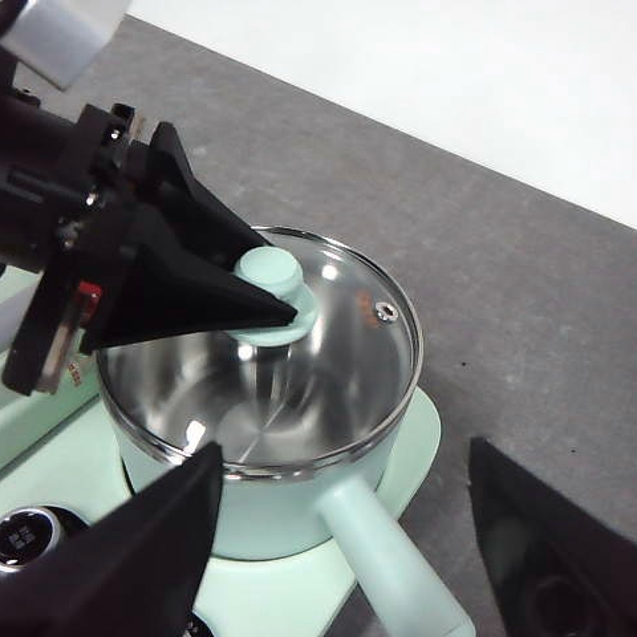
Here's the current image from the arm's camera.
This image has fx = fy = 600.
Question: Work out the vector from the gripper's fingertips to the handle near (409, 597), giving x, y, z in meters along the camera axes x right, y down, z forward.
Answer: (0.025, 0.083, 0.116)

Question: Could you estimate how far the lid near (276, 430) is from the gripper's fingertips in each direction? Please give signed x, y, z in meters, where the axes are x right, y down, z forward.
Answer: (-0.038, 0.033, 0.203)

